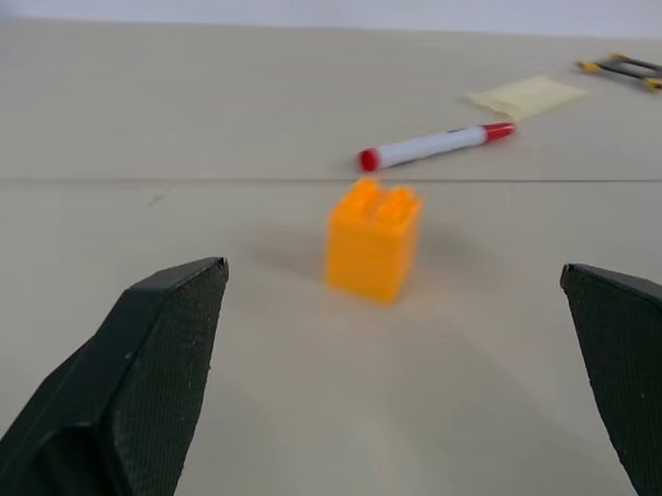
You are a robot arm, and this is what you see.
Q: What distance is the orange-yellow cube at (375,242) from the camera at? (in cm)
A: 19.6 centimeters
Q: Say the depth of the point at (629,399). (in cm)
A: 7.6 centimeters
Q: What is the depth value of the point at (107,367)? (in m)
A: 0.063 meters
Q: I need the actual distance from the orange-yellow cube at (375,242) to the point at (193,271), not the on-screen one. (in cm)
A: 11.4 centimeters
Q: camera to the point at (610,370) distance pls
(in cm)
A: 8.2 centimeters
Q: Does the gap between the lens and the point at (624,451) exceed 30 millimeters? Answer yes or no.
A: Yes
